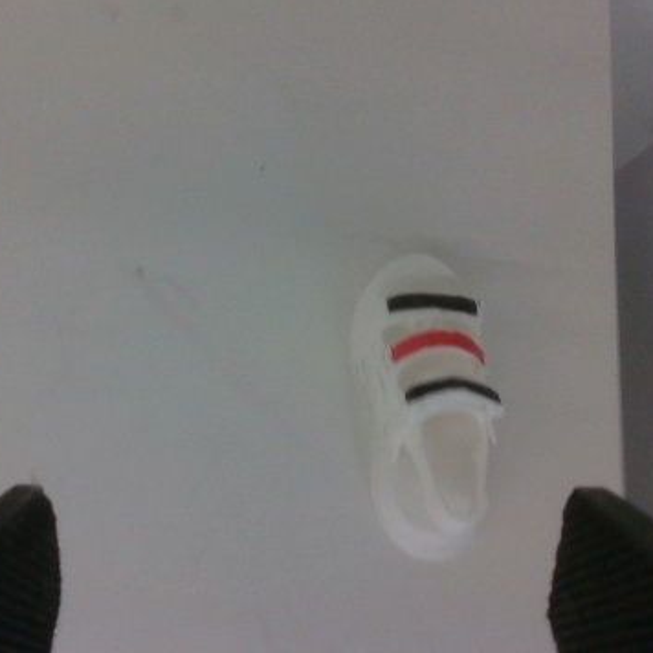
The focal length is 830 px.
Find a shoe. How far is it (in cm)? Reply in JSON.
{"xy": [430, 406], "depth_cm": 36.9}
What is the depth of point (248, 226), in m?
0.40
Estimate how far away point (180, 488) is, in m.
0.36
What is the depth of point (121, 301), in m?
0.38
